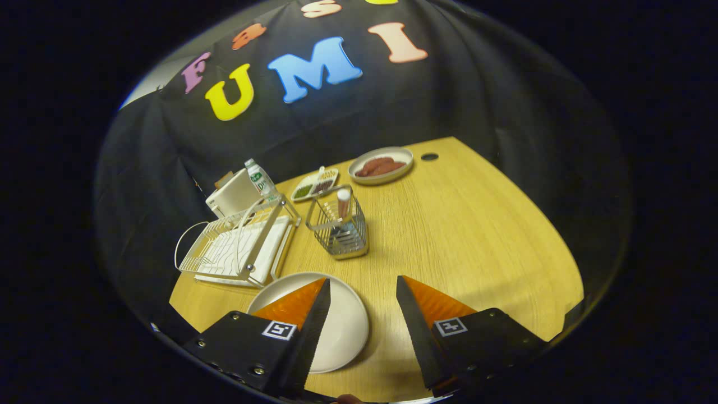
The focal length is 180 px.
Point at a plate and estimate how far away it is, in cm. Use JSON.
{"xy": [400, 153], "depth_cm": 52.3}
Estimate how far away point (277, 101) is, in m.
0.520
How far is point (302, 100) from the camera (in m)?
0.528
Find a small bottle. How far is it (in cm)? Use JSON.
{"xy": [260, 178], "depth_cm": 49.6}
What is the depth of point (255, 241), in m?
0.277
